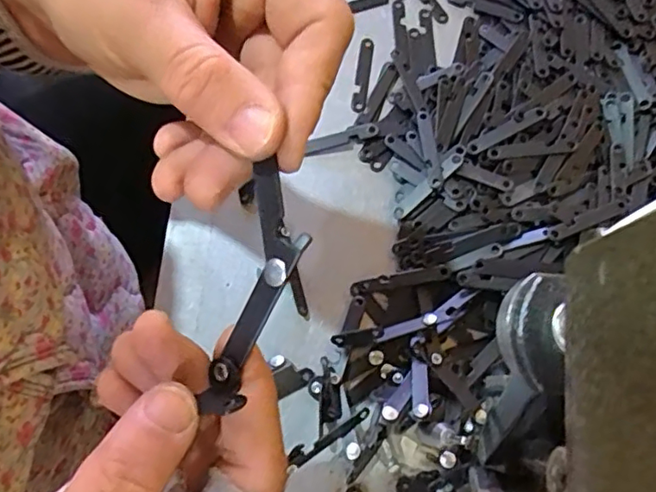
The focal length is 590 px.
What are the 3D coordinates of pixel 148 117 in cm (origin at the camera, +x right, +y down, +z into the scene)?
(-15.1, -10.8, 49.2)

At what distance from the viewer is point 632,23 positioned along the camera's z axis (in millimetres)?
379

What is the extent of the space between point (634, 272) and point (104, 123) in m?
0.49

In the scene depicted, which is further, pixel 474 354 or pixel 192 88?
pixel 474 354

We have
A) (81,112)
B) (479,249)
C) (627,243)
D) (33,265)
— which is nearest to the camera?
(627,243)

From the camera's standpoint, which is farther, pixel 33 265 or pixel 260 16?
pixel 33 265

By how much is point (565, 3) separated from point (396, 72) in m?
0.12

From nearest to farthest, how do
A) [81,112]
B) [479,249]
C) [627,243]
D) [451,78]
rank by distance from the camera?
1. [627,243]
2. [479,249]
3. [451,78]
4. [81,112]

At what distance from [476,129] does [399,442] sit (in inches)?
7.29

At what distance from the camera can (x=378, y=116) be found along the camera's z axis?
0.36 metres

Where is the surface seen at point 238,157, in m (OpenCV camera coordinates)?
(-0.026, -0.026, 0.170)

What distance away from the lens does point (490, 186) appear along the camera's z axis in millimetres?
339

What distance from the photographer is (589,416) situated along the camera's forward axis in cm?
8.7

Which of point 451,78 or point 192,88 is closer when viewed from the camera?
point 192,88

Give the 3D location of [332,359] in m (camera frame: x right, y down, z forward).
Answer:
(0.003, 0.062, 0.321)

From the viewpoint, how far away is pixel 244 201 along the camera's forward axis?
342 millimetres

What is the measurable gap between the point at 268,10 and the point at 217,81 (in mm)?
31

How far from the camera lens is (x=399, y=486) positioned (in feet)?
1.02

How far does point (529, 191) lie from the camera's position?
0.34m

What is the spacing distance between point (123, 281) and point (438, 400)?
0.823 ft

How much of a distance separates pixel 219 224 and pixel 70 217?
13.2 centimetres

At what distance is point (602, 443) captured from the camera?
0.274ft

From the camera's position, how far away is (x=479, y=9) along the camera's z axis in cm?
39.1
